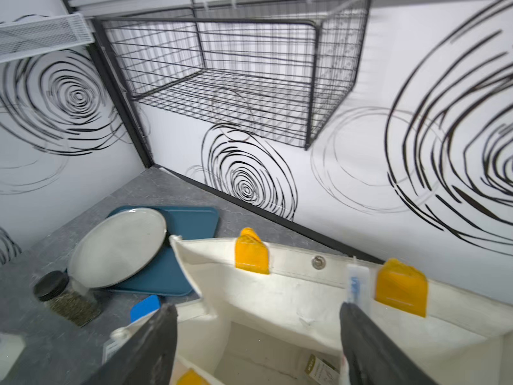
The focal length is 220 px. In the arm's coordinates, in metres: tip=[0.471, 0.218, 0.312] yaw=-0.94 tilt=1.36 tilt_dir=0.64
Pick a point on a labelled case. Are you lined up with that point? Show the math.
Labelled case: at (320, 370)
Where the gripper would land if it went straight down: below the picture
Gap right in the picture ≈ 0.074 m
Gap up in the picture ≈ 0.047 m
Picture right, in the arm's axes = (cos(yaw), sin(yaw)) = (cos(-0.94), sin(-0.94)) = (0.590, -0.808)
Picture up, in the arm's axes = (-sin(yaw), cos(yaw)) = (0.808, 0.590)
Move = gap right * picture right + gap up * picture up = 0.074 * (0.590, -0.808) + 0.047 * (0.808, 0.590) = (0.082, -0.032) m
New position = tip + move = (0.471, 0.218) + (0.082, -0.032) = (0.553, 0.186) m
Length of the move = sqrt(0.082^2 + (-0.032)^2) = 0.088 m
Lined up (within 0.02 m)? 0.088 >= 0.02, so no
